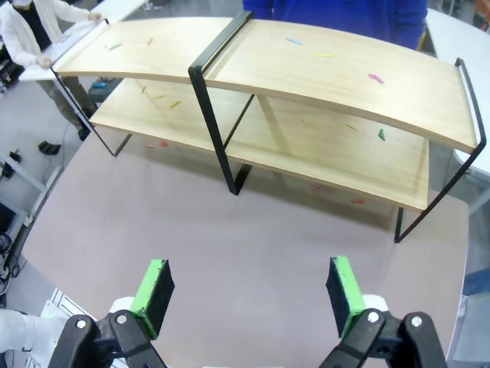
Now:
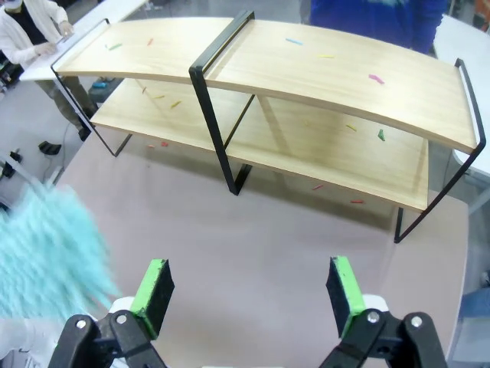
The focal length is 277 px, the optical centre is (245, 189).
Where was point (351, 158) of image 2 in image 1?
[351, 158]
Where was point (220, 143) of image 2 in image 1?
[220, 143]
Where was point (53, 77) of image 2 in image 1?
[53, 77]
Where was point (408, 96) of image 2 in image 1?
[408, 95]
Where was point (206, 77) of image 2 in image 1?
[205, 77]
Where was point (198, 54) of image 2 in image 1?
[198, 54]
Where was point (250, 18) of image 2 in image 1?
[250, 18]
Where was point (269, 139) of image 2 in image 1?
[269, 139]
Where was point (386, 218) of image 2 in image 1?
[386, 217]
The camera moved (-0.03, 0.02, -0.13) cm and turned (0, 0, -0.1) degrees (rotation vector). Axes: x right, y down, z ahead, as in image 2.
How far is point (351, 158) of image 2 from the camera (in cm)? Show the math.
Match in image 1: (351, 158)
Lens distortion: too large to triangulate
Estimated depth: about 48.6 cm
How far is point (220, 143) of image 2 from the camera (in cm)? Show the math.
Match in image 1: (220, 143)
Lens distortion: small
Corrected for the turn = (220, 143) rotated by (0, 0, 0.1) degrees = (220, 143)
Shift in x = 220 - 220 = 0 px, too small to triangulate
Estimated depth: about 49.7 cm
